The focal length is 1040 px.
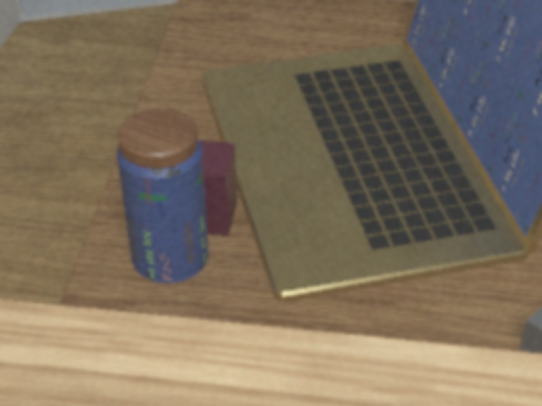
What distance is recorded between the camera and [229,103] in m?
1.026

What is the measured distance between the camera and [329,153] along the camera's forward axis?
0.967 meters

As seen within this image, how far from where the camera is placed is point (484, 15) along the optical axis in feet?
3.075

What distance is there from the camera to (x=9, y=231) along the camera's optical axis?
1.896 m

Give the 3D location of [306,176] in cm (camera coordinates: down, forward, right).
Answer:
(-2.3, 94.2, 3.2)

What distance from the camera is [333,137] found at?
984 mm

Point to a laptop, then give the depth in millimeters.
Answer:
[425, 116], 1009 millimeters

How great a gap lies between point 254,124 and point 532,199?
0.281 meters

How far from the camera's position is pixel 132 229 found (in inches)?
32.47

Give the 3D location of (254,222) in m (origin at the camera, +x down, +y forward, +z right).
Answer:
(0.017, 0.895, -0.014)

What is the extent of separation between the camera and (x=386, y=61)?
3.545 feet

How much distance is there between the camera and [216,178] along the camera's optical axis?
859 mm
